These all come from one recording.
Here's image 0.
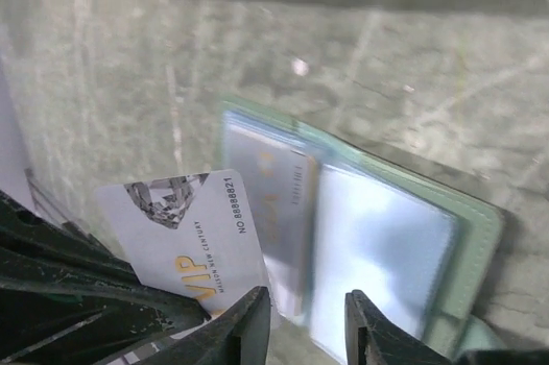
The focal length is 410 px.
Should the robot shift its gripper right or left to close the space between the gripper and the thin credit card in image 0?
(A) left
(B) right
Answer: A
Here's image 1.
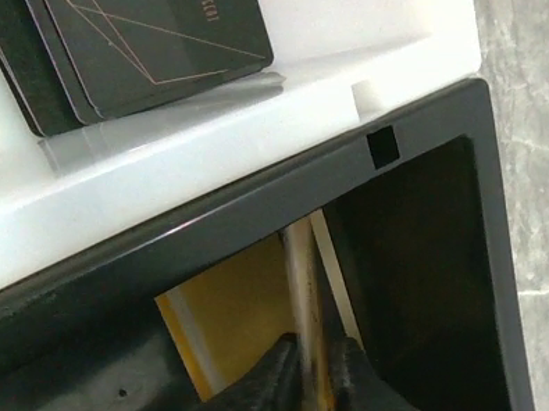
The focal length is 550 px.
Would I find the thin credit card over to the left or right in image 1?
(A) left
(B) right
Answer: A
